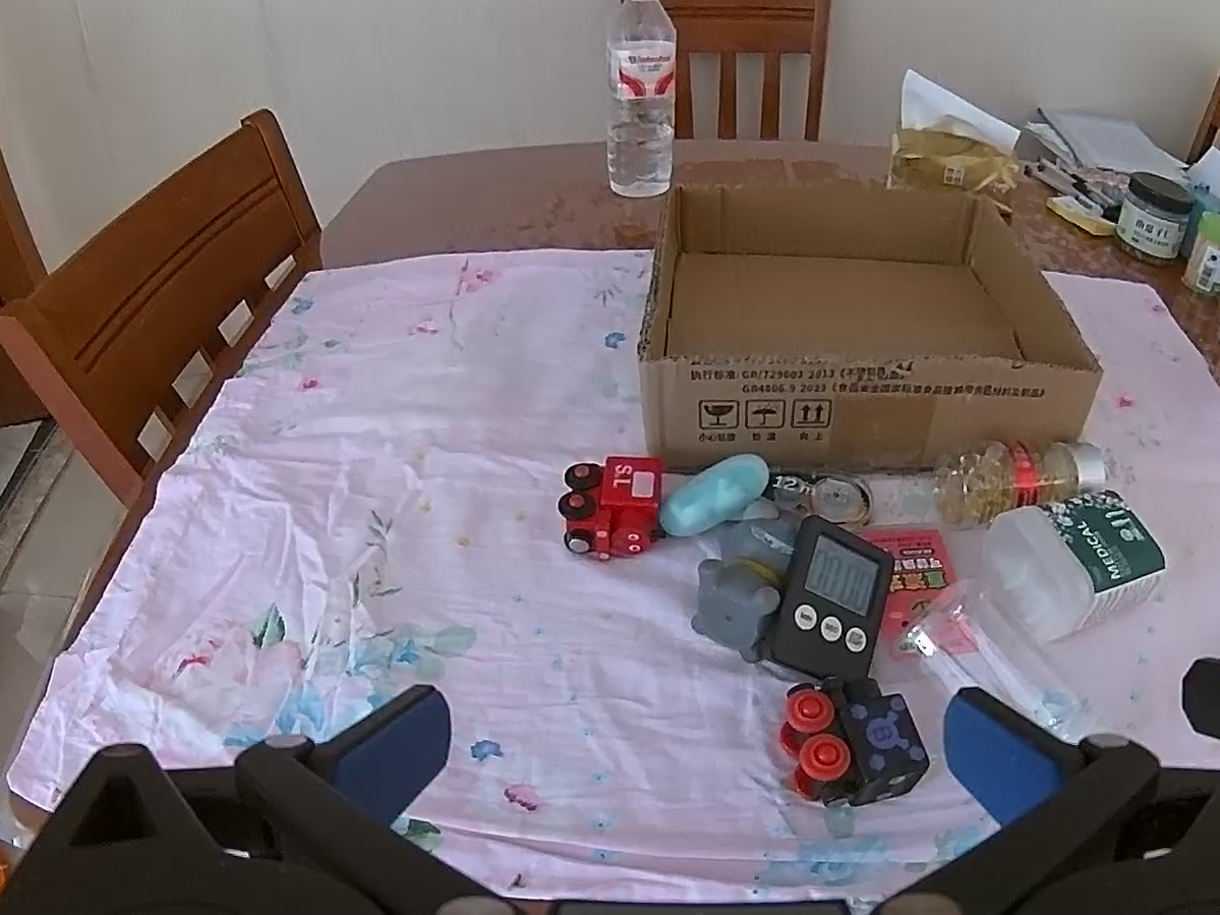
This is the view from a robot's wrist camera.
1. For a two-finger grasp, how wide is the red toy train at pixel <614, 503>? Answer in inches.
It measures about 1.9 in.
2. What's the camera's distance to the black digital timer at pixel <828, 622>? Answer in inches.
Approximately 12.6 in.
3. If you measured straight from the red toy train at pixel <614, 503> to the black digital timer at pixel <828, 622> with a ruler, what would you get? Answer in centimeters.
Roughly 11.9 cm.
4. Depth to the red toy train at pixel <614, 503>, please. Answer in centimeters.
Close to 36.7 cm.
